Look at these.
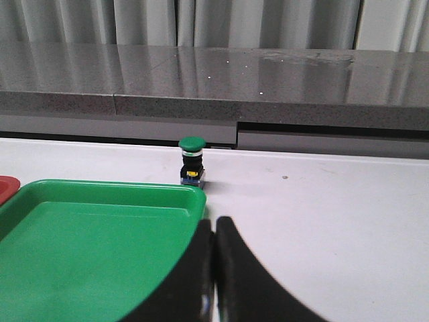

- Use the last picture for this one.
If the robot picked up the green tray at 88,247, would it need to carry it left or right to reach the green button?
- right
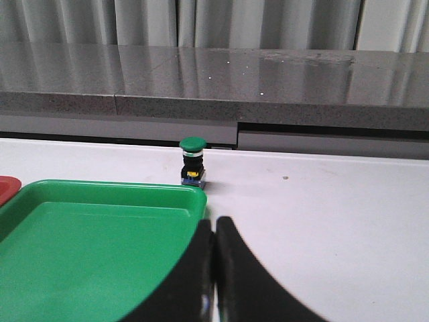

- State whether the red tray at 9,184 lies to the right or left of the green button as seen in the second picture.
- left
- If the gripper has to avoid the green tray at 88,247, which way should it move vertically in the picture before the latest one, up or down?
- up
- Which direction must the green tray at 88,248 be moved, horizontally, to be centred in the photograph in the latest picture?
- right
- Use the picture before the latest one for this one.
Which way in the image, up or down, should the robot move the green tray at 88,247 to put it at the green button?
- up
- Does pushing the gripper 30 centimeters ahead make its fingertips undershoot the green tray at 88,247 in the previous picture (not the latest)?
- no
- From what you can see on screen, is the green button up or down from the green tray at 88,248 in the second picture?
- up
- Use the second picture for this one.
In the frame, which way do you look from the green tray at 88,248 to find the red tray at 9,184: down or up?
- up
